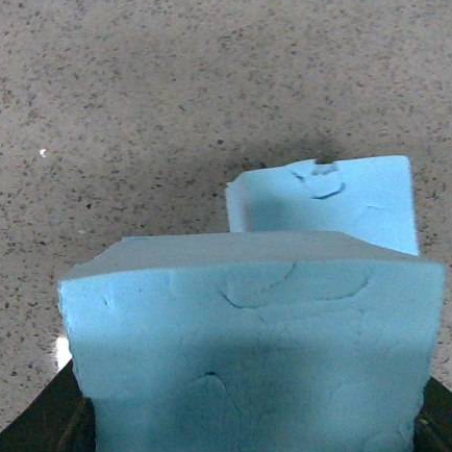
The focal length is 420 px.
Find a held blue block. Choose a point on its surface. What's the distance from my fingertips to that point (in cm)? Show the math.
Where the fingertips would meet: at (228, 334), depth ≈ 10.2 cm
Held blue block: at (256, 355), depth ≈ 6.6 cm
Ahead = object depth - fingertip depth = 6.6 - 10.2 = -3.6 cm
Right of the fingertips ≈ 0.1 cm
Down from the fingertips ≈ -0.4 cm
Straight-line distance = √(ahead² + right² + down²) = √((-3.6)² + 0.1² + (-0.4)²) = 3.6 cm
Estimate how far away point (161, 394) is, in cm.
6.8
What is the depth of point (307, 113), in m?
0.21
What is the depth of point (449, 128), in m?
0.21
